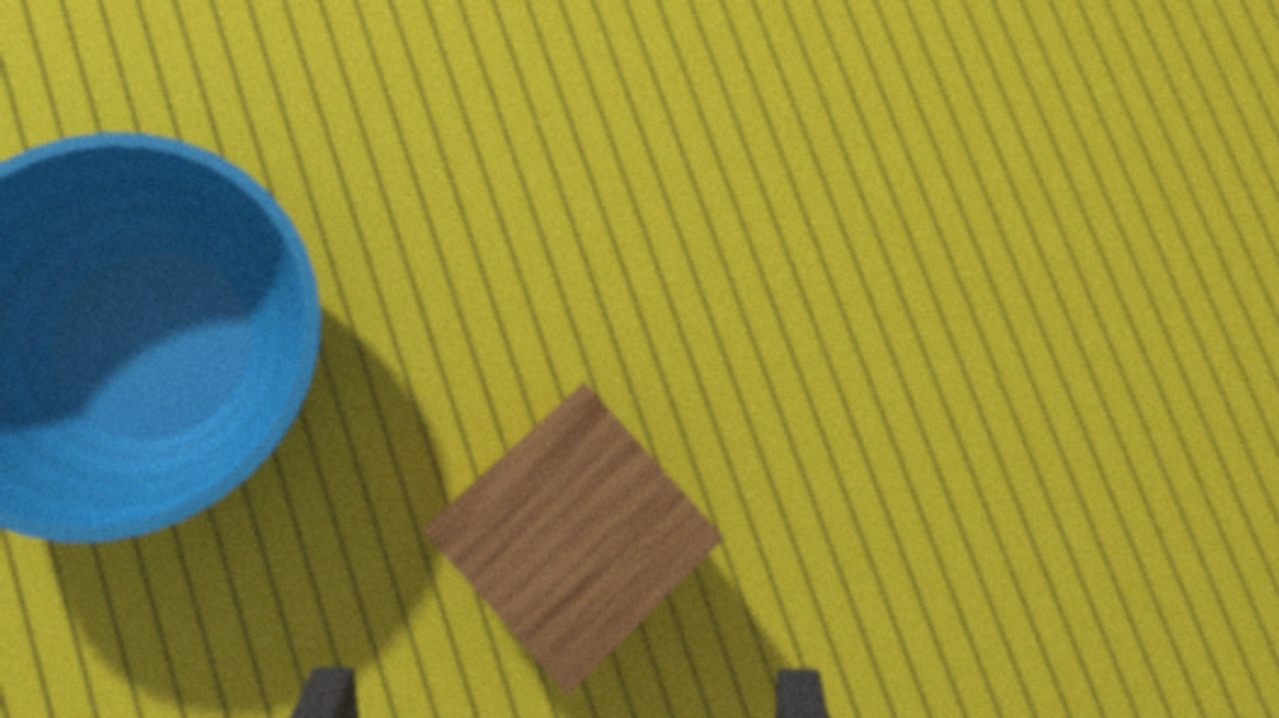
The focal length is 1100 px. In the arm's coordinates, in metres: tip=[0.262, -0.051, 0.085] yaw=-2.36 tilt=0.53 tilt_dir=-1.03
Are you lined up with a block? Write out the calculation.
Block: pixel (573, 537)
Going straight down, the gripper lands at: (548, 639)
Error right in the image ≈ 0.005 m
Error up in the image ≈ 0.019 m
Image right, in the arm's axes = (cos(yaw), sin(yaw)) = (cos(-2.36), sin(-2.36)) = (-0.710, -0.704)
Image up, in the arm's axes = (-sin(yaw), cos(yaw)) = (0.704, -0.710)
Move = error right × image right + error up × image up = 0.005 × (-0.710, -0.704) + 0.019 × (0.704, -0.710) = (0.010, -0.017) m
Target = tip + move = (0.262, -0.051) + (0.010, -0.017) = (0.272, -0.068) m
Length of the move = √(0.010² + (-0.017)²) = 0.01972 m
Lined up (within 0.02 m)? 0.01972 < 0.02, so yes
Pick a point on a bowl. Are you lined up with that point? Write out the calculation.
Bowl: pixel (141, 333)
Going straight down, the gripper lands at: (548, 639)
Error right in the image ≈ -0.093 m
Error up in the image ≈ 0.063 m
Image right, in the arm's axes = (cos(yaw), sin(yaw)) = (cos(-2.36), sin(-2.36)) = (-0.710, -0.704)
Image up, in the arm's axes = (-sin(yaw), cos(yaw)) = (0.704, -0.710)
Move = error right × image right + error up × image up = -0.093 × (-0.710, -0.704) + 0.063 × (0.704, -0.710) = (0.110, 0.021) m
Target = tip + move = (0.262, -0.051) + (0.110, 0.021) = (0.372, -0.030) m
Length of the move = √(0.110² + 0.021²) = 0.112 m
Lined up (within 0.02 m)? 0.112 ≥ 0.02, so no
